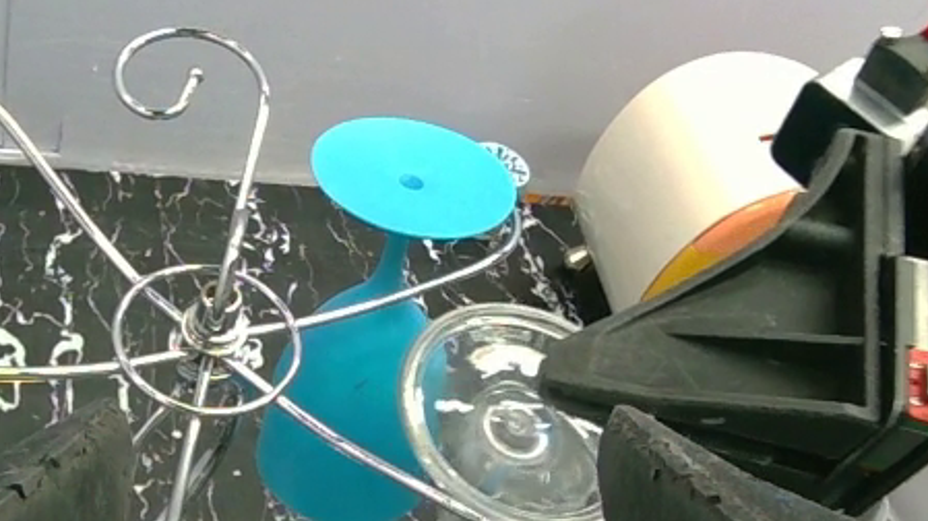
if the hand moves 2 inches straight ahead, does it still fall short of the rack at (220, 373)
[1] No [2] Yes
=> 2
Is the rack rightward of where the gripper currently is?
[1] Yes [2] No
=> 2
